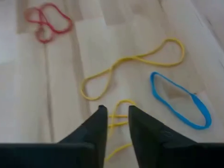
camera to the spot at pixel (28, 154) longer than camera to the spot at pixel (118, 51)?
no

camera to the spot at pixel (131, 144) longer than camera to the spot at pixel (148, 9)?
no

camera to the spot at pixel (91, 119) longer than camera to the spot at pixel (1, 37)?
no

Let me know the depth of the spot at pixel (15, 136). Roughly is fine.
16 centimeters

